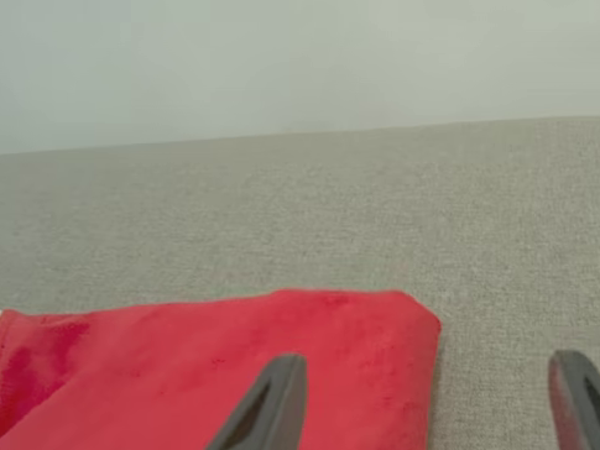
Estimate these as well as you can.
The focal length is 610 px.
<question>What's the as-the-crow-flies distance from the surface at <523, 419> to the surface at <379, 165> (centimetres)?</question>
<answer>22.9 cm</answer>
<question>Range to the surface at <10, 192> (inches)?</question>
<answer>19.9 in</answer>
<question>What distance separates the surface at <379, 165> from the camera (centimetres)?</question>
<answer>40.4 cm</answer>
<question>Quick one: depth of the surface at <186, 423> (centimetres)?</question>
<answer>22.0 cm</answer>
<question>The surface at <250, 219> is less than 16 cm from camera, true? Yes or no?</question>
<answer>No</answer>
